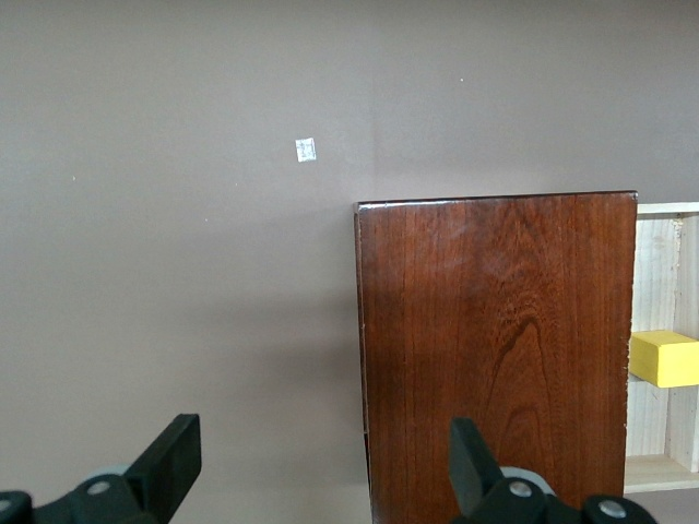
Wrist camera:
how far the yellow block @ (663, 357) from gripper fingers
Around 17.7 inches to the yellow block @ (663, 357).
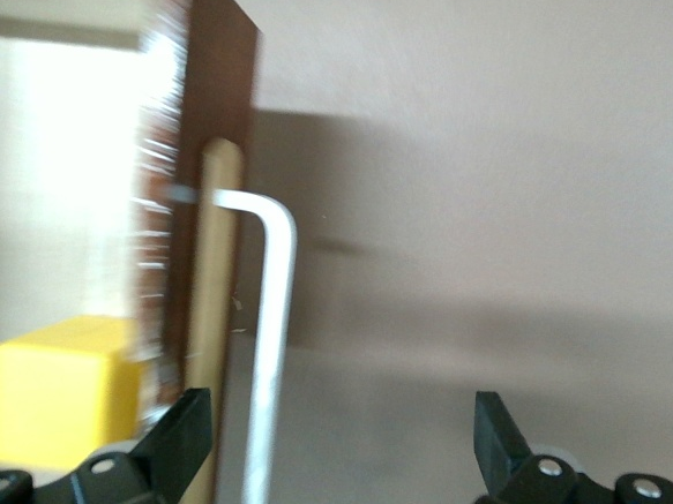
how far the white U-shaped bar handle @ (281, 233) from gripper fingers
Around 2.8 inches to the white U-shaped bar handle @ (281, 233).
